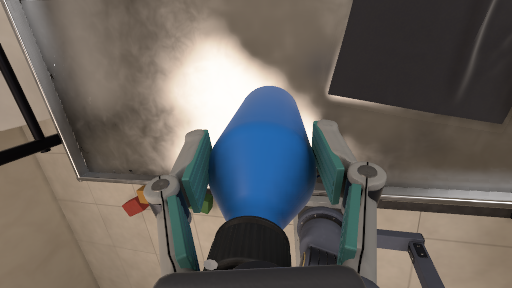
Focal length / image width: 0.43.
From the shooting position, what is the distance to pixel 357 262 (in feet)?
0.239

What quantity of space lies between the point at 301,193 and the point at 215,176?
0.149 feet

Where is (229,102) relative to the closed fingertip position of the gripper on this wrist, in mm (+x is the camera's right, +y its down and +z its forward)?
(-85, -132, 570)

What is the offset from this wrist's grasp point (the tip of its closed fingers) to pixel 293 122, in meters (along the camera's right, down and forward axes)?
(0.021, -0.018, 0.013)

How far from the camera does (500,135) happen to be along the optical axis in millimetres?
544

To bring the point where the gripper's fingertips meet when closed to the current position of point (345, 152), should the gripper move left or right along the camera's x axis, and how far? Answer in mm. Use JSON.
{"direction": "right", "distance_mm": 39}

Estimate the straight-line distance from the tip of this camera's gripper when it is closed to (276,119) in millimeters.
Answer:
21

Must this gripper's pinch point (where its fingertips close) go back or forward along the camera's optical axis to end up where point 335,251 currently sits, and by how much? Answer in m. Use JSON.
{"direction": "forward", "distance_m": 0.374}

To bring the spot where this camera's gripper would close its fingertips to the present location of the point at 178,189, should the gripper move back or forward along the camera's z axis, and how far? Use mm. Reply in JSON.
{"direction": "back", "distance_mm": 35}

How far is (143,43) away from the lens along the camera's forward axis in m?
0.714

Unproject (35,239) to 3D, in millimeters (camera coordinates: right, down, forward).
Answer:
(-2377, 1030, 2487)

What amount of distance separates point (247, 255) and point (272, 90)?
183 mm

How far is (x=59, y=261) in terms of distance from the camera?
2.708m

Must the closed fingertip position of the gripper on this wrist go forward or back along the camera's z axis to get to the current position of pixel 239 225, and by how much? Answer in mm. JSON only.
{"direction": "back", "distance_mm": 55}

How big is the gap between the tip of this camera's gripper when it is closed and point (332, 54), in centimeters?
53.4

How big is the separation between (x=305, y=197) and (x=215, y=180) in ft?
0.160

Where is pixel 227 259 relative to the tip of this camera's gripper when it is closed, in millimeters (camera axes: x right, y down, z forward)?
(-12, 30, -67)

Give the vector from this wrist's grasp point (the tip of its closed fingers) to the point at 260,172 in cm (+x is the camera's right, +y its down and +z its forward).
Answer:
(-0.1, 0.9, -2.9)

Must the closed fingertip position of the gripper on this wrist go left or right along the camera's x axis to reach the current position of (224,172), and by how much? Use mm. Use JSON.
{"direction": "left", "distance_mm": 19}

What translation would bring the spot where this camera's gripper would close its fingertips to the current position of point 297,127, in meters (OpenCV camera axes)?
(0.023, -0.015, 0.009)
